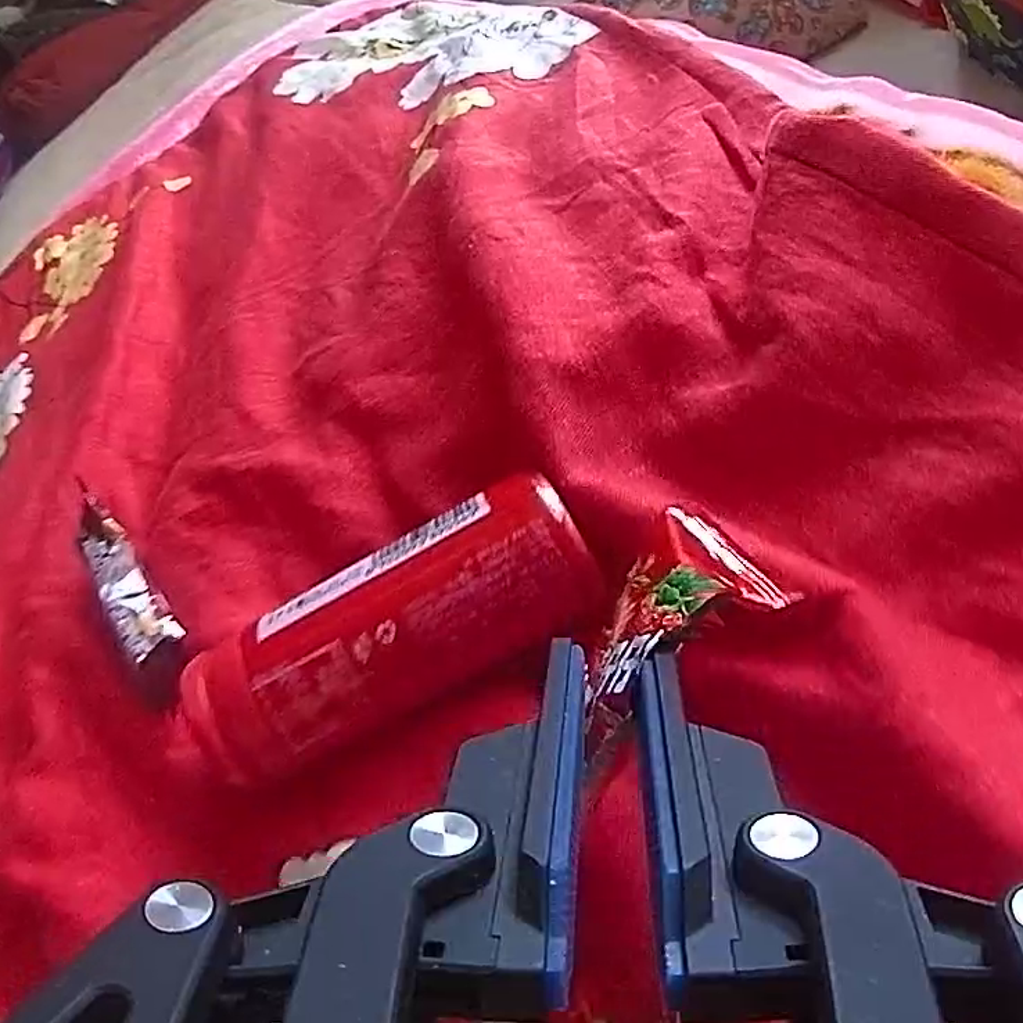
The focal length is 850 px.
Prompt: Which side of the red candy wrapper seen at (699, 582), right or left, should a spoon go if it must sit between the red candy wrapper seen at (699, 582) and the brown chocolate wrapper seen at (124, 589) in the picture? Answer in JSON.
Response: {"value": "left"}

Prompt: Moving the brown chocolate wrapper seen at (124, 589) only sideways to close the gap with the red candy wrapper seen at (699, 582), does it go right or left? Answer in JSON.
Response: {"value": "right"}

